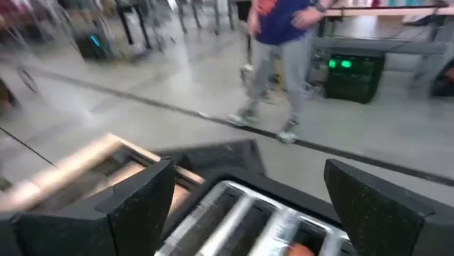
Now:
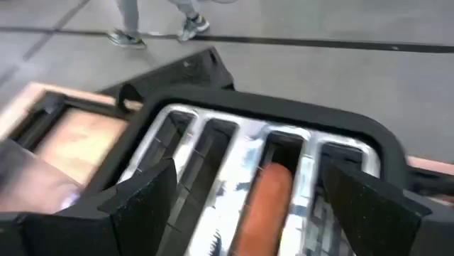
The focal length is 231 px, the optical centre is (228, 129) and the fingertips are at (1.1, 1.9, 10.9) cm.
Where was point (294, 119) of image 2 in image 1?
[322, 214]
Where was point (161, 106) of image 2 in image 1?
[219, 180]
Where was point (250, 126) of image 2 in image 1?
[287, 212]
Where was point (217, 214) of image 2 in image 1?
out of view
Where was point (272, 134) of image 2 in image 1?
[302, 222]
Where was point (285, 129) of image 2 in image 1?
[313, 220]
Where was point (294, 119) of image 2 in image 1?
[322, 215]
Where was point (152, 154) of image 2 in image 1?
[208, 216]
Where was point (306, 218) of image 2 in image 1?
out of view
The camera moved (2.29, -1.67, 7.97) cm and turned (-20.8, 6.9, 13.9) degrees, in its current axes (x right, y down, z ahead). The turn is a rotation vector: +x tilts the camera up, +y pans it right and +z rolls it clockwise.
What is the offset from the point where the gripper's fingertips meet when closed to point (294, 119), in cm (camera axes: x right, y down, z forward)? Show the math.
Match in image 1: (322, 214)
Lens distortion: small, but the point shifts too little to triangulate reliably
Depth: about 18.4 cm
Right of the camera = (x - centre x) * depth / focal length = (294 - 228) * 18.4 / 231 = 5.3 cm
Down from the camera = (y - centre y) * depth / focal length = (119 - 129) * 18.4 / 231 = -0.8 cm
Offset = (right, down, depth) - fingertips = (5.3, -0.8, 18.4) - (1.1, 1.9, 10.9) = (4.2, -2.7, 7.5) cm
If I closed now, would that point be between the fingertips? no
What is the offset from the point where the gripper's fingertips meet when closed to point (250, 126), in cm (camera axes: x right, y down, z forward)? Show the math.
Match in image 1: (287, 212)
Lens distortion: small
Without the rotation = (287, 212) rotated by (20.8, -6.9, -13.9) degrees = (263, 113)
Parallax in x = 263 - 250 = 13 px
Pixels from centre = 263 - 228 = 35 px
Depth = (focal length * move right - pixels from centre * move ahead) / parallax = (231 * 2.29 - 35 * 7.97) / 13 = (528.99 - 278.95) / 13 = 250.04 / 13 = 19.2 cm
Right of the camera = (x - centre x) * depth / focal length = (250 - 228) * 19.2 / 231 = 1.8 cm
Down from the camera = (y - centre y) * depth / focal length = (126 - 129) * 19.2 / 231 = -0.2 cm
Offset = (right, down, depth) - fingertips = (1.8, -0.2, 19.2) - (1.1, 1.9, 10.9) = (0.7, -2.1, 8.3) cm
If I closed now, would that point be between the fingertips? no
